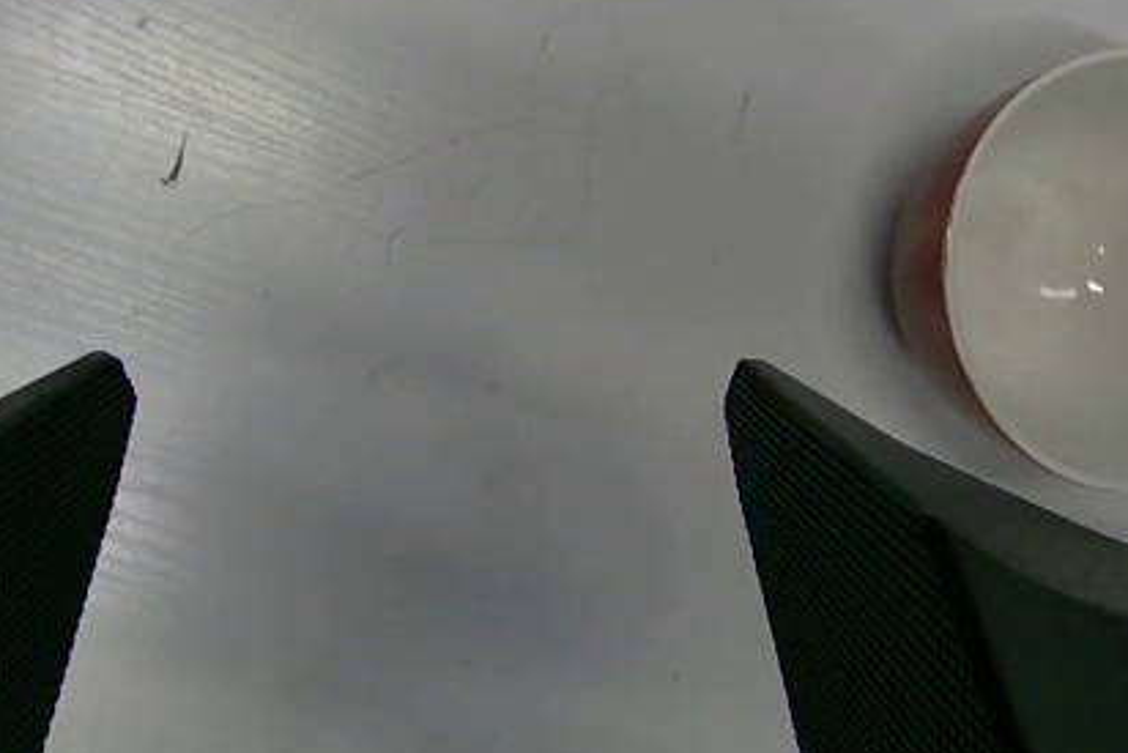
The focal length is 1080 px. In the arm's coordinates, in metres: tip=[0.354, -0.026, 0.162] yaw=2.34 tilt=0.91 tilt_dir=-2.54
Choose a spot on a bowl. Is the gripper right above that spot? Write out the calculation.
Bowl: pixel (1112, 250)
Spot straight below the gripper: (338, 320)
Error right in the image ≈ 0.239 m
Error up in the image ≈ 0.022 m
Image right, in the arm's axes = (cos(yaw), sin(yaw)) = (cos(2.34), sin(2.34)) = (-0.696, 0.718)
Image up, in the arm's axes = (-sin(yaw), cos(yaw)) = (-0.718, -0.696)
Move = error right × image right + error up × image up = 0.239 × (-0.696, 0.718) + 0.022 × (-0.718, -0.696) = (-0.182, 0.156) m
New position = tip + move = (0.354, -0.026) + (-0.182, 0.156) = (0.172, 0.130) m
Distance to move = √((-0.182)² + 0.156²) = 0.240 m
Lined up (within 0.02 m)? 0.240 ≥ 0.02, so no
